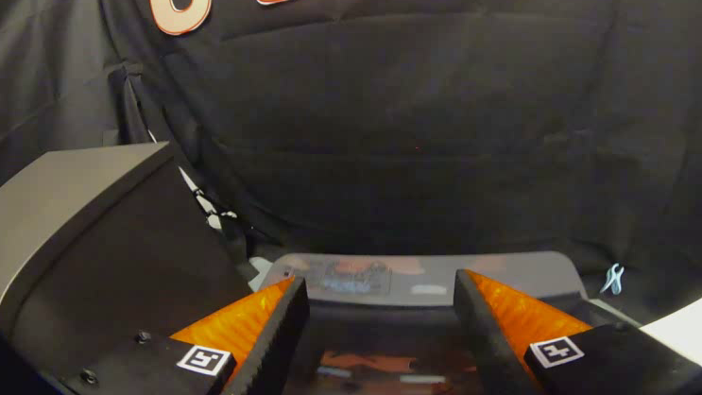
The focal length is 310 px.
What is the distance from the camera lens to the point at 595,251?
2.712 ft

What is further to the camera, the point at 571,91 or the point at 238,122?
the point at 238,122

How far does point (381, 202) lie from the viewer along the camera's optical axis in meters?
0.925

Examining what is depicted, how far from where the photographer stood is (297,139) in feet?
2.805

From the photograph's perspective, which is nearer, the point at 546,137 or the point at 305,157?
the point at 546,137

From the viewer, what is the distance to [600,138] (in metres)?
0.579

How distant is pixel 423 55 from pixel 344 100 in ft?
0.764

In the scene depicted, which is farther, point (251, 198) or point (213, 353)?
point (251, 198)

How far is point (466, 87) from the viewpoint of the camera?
0.606 metres

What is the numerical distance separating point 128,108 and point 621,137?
1.597 m

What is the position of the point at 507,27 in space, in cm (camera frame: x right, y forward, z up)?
(32.0, 48.4, 39.3)

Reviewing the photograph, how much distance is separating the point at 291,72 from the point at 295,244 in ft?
2.786

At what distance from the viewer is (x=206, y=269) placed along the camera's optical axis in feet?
0.956

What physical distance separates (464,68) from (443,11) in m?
0.150

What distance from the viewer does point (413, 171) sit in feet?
2.643

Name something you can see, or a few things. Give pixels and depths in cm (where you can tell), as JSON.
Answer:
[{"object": "black cloth wall", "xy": [426, 118], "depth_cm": 68.9}, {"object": "grey-topped dark box", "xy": [77, 231]}, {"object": "grey control panel", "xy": [418, 278]}]

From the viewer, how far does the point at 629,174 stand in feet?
1.986

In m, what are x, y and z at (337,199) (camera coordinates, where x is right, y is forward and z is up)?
(-0.042, 0.976, -0.009)
